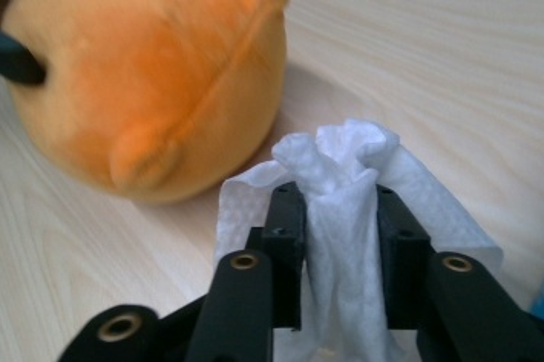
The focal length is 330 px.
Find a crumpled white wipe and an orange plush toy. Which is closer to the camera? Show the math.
Crumpled white wipe: at (342, 151), depth ~ 10.0 cm
Orange plush toy: at (141, 92), depth ~ 13.0 cm
Comparison: 10.0 < 13.0
Closer to the camera: crumpled white wipe
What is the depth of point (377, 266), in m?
0.080
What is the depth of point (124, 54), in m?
0.128
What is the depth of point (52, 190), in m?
0.212
